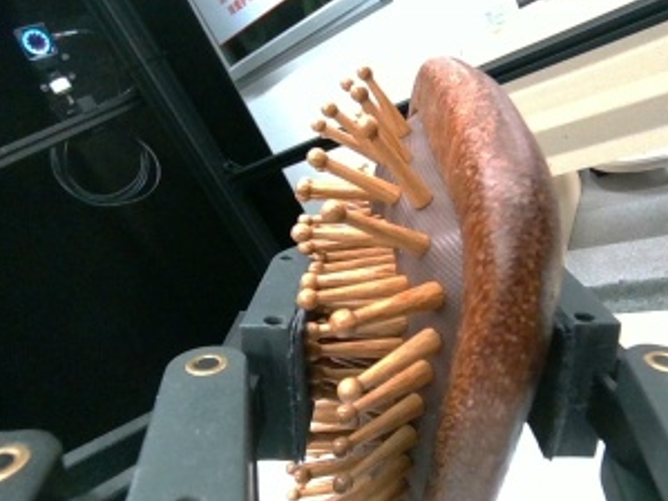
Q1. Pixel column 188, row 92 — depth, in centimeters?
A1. The distance between the lens and pixel column 188, row 92 is 138.9 cm.

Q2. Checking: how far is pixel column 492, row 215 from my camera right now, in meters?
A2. The z-distance from the camera to pixel column 492, row 215 is 0.070 m.

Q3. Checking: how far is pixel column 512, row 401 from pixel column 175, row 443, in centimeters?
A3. Pixel column 512, row 401 and pixel column 175, row 443 sit about 4.7 cm from each other.

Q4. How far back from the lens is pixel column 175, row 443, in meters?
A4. From the lens, pixel column 175, row 443 is about 0.064 m away.

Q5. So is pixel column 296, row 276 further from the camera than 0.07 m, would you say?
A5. Yes

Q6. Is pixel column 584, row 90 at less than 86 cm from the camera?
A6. No

